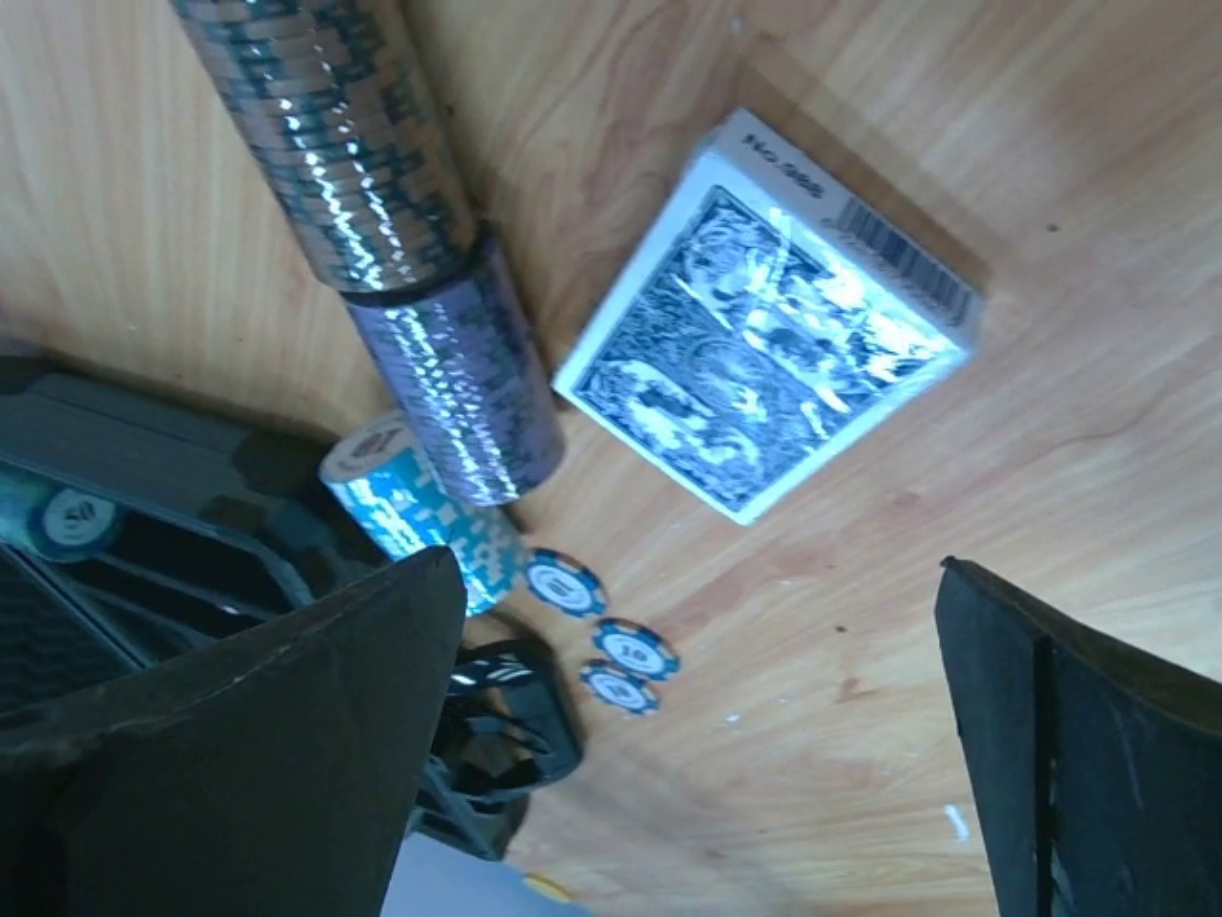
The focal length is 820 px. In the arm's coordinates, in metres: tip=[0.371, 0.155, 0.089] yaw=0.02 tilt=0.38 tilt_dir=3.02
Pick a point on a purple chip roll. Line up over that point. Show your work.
Purple chip roll: at (445, 335)
Spot straight below the gripper: (794, 374)
Gap right in the picture ~ -0.081 m
Gap up in the picture ~ 0.000 m
Picture right, in the arm's axes = (cos(yaw), sin(yaw)) = (cos(0.02), sin(0.02)) = (1.000, 0.020)
Picture up, in the arm's axes = (-sin(yaw), cos(yaw)) = (-0.020, 1.000)
Move = gap right * picture right + gap up * picture up = -0.081 * (1.000, 0.020) + 0.000 * (-0.020, 1.000) = (-0.081, -0.002) m
Target = tip + move = (0.371, 0.155) + (-0.081, -0.002) = (0.290, 0.153) m
Length of the move = sqrt((-0.081)**2 + (-0.002)**2) = 0.081 m
Lined up before moving (within 0.02 m)? 0.081 >= 0.02, so no
